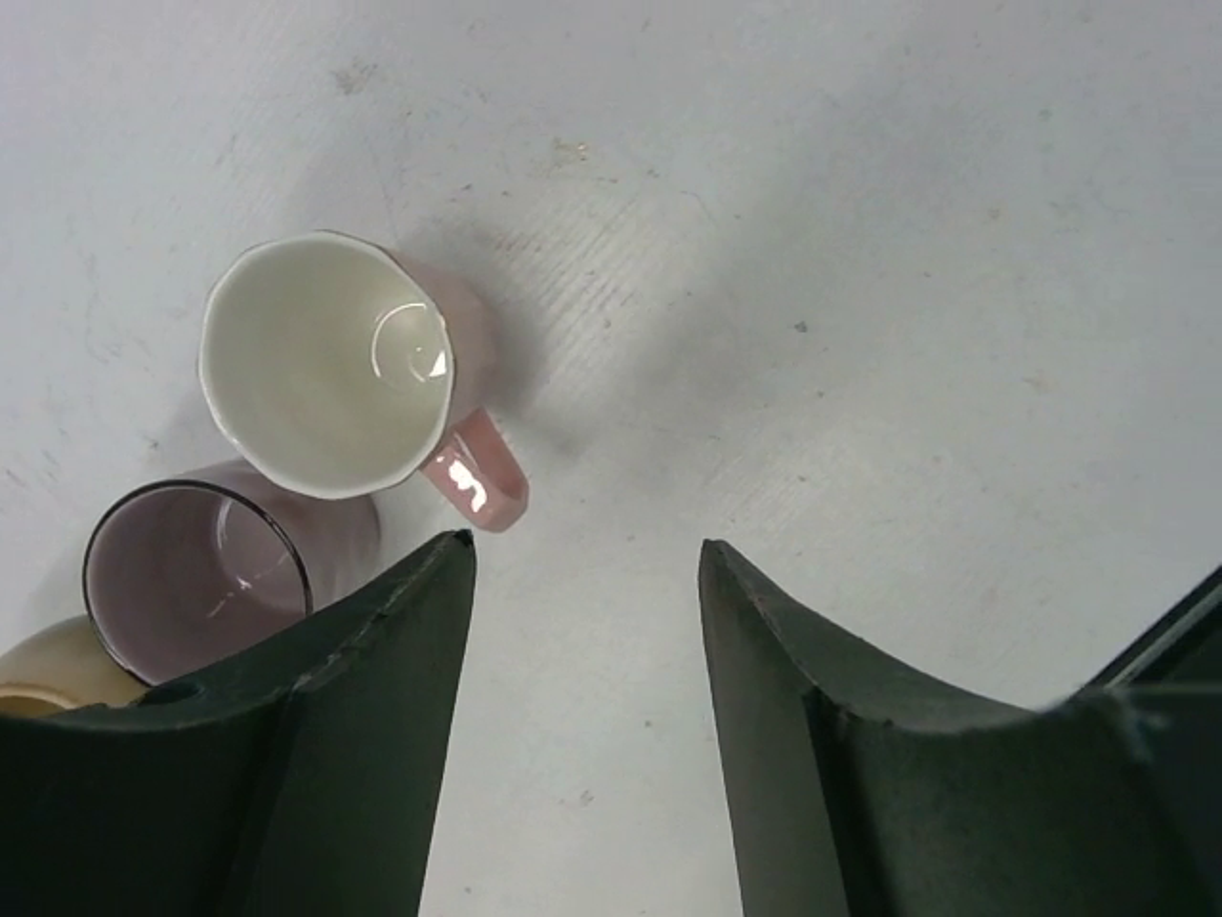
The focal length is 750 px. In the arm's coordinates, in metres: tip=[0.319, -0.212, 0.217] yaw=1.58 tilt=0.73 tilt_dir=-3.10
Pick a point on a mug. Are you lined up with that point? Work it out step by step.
Mug: pixel (388, 392)
Where the gripper would land if lowered vertically: (615, 438)
Offset right in the image ≈ -0.105 m
Offset up in the image ≈ 0.020 m
Image right, in the arm's axes = (cos(yaw), sin(yaw)) = (cos(1.58), sin(1.58)) = (-0.009, 1.000)
Image up, in the arm's axes = (-sin(yaw), cos(yaw)) = (-1.000, -0.009)
Move = offset right × image right + offset up × image up = -0.105 × (-0.009, 1.000) + 0.020 × (-1.000, -0.009) = (-0.019, -0.105) m
New position = tip + move = (0.319, -0.212) + (-0.019, -0.105) = (0.300, -0.317) m
Distance to move = √((-0.019)² + (-0.105)²) = 0.107 m
Lined up (within 0.02 m)? 0.107 ≥ 0.02, so no
